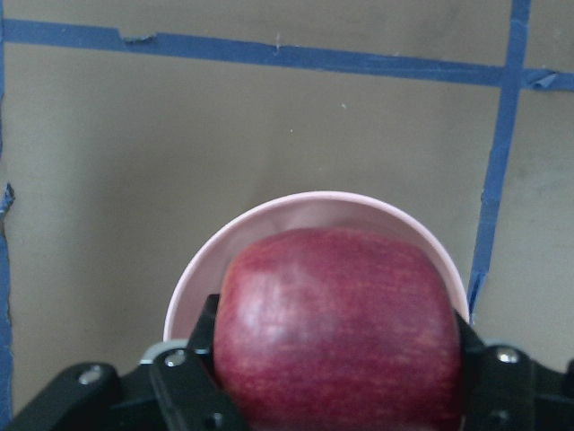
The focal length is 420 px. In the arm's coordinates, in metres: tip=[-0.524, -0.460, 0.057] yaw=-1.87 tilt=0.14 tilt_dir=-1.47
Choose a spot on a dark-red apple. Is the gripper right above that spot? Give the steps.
Dark-red apple: at (335, 338)
Going straight down, the gripper lands at: (324, 315)
Gap right in the image ~ -0.006 m, ignoring height (the point only appears right of the landing spot because of the viewpoint)
Gap up in the image ~ 0.015 m, ignoring height (the point only appears below the landing spot because of the viewpoint)
Image right, in the arm's axes = (cos(yaw), sin(yaw)) = (cos(-1.87), sin(-1.87)) = (-0.295, -0.956)
Image up, in the arm's axes = (-sin(yaw), cos(yaw)) = (0.956, -0.295)
Move = gap right * image right + gap up * image up = -0.006 * (-0.295, -0.956) + 0.015 * (0.956, -0.295) = (0.016, 0.001) m
New position = tip + move = (-0.524, -0.460) + (0.016, 0.001) = (-0.508, -0.459) m
Length of the move = sqrt(0.016**2 + 0.001**2) = 0.016 m
Lined up (within 0.02 m)? 0.016 < 0.02, so yes
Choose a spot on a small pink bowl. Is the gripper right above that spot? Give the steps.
Small pink bowl: at (311, 208)
Going straight down, the gripper lands at: (324, 315)
Gap right in the image ~ 0.000 m
Gap up in the image ~ 0.037 m
Image right, in the arm's axes = (cos(yaw), sin(yaw)) = (cos(-1.87), sin(-1.87)) = (-0.295, -0.956)
Image up, in the arm's axes = (-sin(yaw), cos(yaw)) = (0.956, -0.295)
Move = gap right * image right + gap up * image up = 0.000 * (-0.295, -0.956) + 0.037 * (0.956, -0.295) = (0.035, -0.011) m
New position = tip + move = (-0.524, -0.460) + (0.035, -0.011) = (-0.489, -0.471) m
Length of the move = sqrt(0.035**2 + (-0.011)**2) = 0.037 m
Lined up (within 0.02 m)? 0.037 >= 0.02, so no
